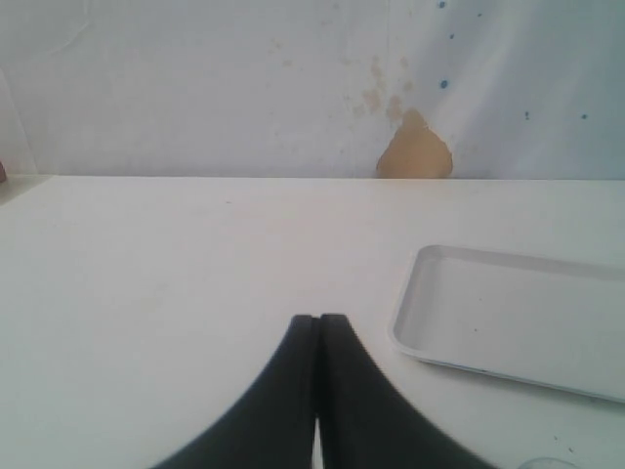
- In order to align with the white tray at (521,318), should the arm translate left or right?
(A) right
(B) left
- (A) right
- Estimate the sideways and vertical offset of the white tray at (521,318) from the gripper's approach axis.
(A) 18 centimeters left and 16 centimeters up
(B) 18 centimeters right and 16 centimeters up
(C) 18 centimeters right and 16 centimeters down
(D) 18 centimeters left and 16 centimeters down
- (C) 18 centimeters right and 16 centimeters down
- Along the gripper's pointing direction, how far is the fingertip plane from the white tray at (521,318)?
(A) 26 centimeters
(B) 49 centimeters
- (A) 26 centimeters
